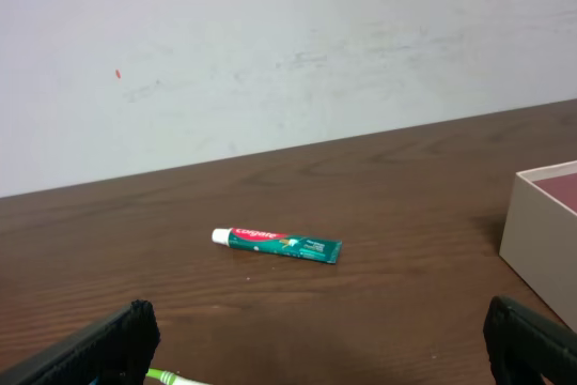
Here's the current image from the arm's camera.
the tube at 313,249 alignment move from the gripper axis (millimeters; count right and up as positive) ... 1, -140
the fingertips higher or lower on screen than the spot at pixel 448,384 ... higher
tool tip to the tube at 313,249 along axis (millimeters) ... 230
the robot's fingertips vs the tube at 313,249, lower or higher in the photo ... lower
